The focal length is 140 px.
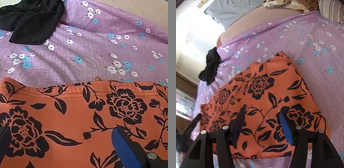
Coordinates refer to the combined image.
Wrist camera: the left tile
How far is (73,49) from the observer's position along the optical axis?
376 mm

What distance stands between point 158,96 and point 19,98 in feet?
0.844

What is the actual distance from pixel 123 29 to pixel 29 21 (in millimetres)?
353

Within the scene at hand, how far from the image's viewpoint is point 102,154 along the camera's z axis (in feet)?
0.504

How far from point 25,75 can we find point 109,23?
38.6cm

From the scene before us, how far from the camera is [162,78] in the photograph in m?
0.334

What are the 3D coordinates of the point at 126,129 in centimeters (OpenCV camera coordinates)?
(6.4, 6.5, 18.6)

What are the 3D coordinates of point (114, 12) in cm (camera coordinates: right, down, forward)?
(12.7, -27.1, 46.5)

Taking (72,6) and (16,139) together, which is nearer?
(16,139)

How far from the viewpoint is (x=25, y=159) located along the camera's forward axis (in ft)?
0.431

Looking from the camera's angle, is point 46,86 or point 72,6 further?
point 72,6

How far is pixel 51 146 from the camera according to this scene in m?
0.157

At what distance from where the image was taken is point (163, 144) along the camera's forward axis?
16.7 cm

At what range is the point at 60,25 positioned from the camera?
461mm

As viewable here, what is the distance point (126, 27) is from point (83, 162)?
1.643 ft

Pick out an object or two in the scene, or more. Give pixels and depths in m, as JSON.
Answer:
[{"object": "crumpled black garment", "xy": [32, 13], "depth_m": 0.404}]

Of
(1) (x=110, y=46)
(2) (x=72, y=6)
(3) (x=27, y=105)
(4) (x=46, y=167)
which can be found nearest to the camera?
(4) (x=46, y=167)

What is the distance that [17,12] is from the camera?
0.384 m
